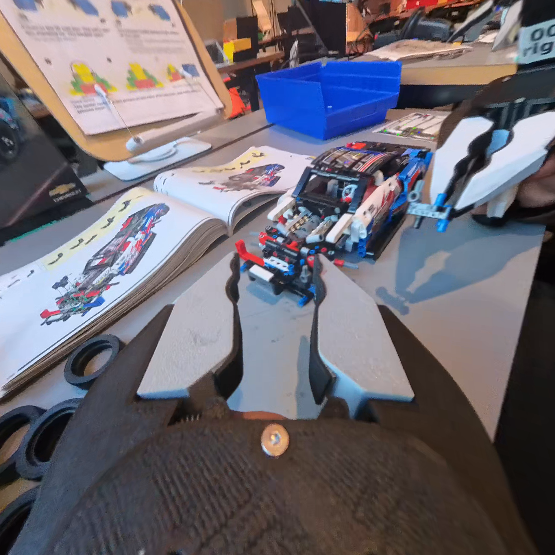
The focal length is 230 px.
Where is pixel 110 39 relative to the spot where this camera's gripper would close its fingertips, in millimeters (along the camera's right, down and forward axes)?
(-281, -385, 239)

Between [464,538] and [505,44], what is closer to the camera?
[464,538]

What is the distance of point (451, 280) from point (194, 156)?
1.835 ft

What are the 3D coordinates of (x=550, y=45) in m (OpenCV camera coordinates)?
(0.207, -0.176, 0.177)

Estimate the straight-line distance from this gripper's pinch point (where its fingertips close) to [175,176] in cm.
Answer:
31.1

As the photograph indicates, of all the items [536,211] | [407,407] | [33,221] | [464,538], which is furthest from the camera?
[33,221]

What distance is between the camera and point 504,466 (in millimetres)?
179

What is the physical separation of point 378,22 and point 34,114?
368.9cm

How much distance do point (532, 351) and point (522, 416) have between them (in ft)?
0.229

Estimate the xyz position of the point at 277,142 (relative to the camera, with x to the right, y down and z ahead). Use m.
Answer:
(0.000, -0.315, 0.542)

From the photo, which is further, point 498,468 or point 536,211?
point 536,211

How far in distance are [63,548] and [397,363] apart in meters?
0.079

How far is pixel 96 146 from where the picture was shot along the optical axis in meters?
0.377

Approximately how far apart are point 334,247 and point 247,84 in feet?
7.449

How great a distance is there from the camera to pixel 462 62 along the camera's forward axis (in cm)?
50.9

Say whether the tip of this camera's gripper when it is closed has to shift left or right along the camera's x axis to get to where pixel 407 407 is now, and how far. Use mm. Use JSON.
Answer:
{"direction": "right", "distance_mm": 33}

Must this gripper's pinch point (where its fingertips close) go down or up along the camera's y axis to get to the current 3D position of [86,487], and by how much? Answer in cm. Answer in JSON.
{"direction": "down", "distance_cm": 5.7}

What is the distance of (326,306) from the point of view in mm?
92

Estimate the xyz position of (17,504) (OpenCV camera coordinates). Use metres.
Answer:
(-0.137, 0.120, 0.122)

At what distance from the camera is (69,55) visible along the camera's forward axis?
0.357 meters

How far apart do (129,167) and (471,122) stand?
609 mm

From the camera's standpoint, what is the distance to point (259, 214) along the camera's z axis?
1.095 ft

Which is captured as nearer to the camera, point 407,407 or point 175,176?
point 407,407

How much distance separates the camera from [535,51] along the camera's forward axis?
0.184m

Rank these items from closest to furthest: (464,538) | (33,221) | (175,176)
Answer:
(464,538)
(175,176)
(33,221)

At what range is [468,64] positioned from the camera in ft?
1.603

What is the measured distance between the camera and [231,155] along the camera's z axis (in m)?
0.514
